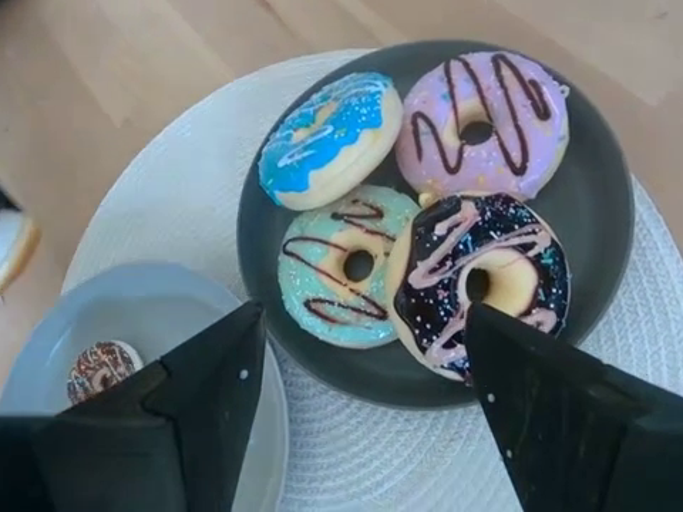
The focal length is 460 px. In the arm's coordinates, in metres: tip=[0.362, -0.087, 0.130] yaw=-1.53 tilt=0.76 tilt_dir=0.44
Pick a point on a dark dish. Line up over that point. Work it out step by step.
Dark dish: pixel (598, 214)
Where the gripper would land: (429, 370)
Offset right in the image ~ 0.078 m
Offset up in the image ~ 0.073 m
Image right, in the arm's axes = (cos(yaw), sin(yaw)) = (cos(-1.53), sin(-1.53)) = (0.041, -0.999)
Image up, in the arm's axes = (-sin(yaw), cos(yaw)) = (0.999, 0.041)
Move = offset right * image right + offset up * image up = 0.078 * (0.041, -0.999) + 0.073 * (0.999, 0.041) = (0.076, -0.075) m
Target = tip + move = (0.362, -0.087) + (0.076, -0.075) = (0.438, -0.162) m
Length of the move = sqrt(0.076**2 + (-0.075)**2) = 0.107 m
Lined up to begin with (within 0.02 m)? 0.107 >= 0.02, so no
